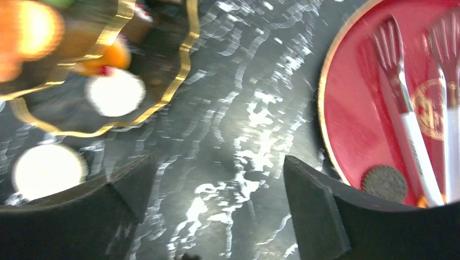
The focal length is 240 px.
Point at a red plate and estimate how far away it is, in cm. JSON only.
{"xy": [359, 134], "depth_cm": 28.2}
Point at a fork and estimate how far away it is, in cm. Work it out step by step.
Location: (445, 32)
Edges: (444, 15), (444, 174)
Apparent size = 174 - 15 = 159 px
True size ≈ 19.3 cm
Depth = focal length × true size / apparent size = 240 × 19.3 / 159 = 29.1 cm
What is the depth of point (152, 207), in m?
0.289
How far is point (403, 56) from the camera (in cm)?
26.9
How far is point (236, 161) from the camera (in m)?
0.289
